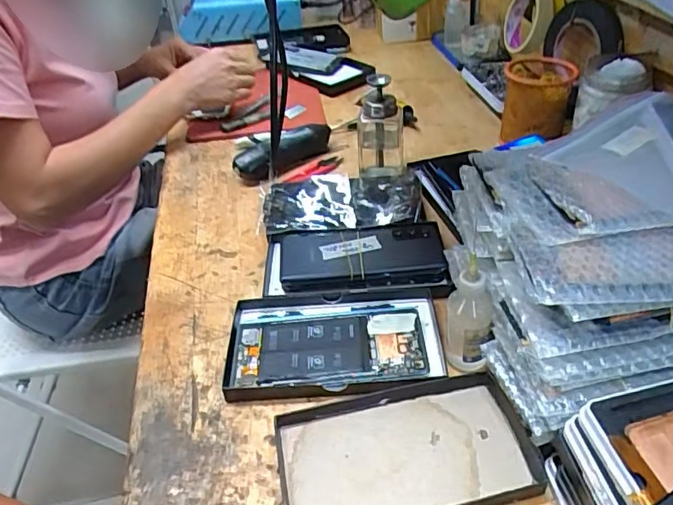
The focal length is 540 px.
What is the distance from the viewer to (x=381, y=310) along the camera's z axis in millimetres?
493

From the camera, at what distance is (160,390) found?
44.6cm

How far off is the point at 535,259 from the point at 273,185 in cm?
36.6

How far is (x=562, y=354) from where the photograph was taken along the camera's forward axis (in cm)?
33.4

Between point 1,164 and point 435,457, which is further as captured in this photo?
point 1,164

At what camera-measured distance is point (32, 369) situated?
84.5cm

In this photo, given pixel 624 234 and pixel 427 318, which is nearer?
pixel 624 234

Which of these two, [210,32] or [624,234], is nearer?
[624,234]

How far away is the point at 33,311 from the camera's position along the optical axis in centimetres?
79.7

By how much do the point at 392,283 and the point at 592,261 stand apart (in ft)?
0.668

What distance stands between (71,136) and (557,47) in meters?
0.612

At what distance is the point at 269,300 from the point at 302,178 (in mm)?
206

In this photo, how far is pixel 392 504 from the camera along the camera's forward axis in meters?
0.359

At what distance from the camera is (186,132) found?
30.76 inches

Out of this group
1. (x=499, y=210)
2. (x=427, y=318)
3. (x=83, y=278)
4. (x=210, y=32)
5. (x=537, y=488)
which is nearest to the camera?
(x=537, y=488)

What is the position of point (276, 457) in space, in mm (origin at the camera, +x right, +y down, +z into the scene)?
(-43, 148, 395)

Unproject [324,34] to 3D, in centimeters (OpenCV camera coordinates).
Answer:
(-2.2, -40.7, 102.5)

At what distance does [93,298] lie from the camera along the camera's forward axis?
801 mm

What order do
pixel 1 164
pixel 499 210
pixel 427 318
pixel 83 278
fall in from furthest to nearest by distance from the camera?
pixel 83 278 → pixel 1 164 → pixel 427 318 → pixel 499 210

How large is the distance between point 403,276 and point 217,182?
29.6 centimetres

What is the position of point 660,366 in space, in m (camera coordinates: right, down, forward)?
(0.208, 0.073, 0.338)

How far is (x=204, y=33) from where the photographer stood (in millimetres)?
1110

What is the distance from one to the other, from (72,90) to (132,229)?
22.2cm
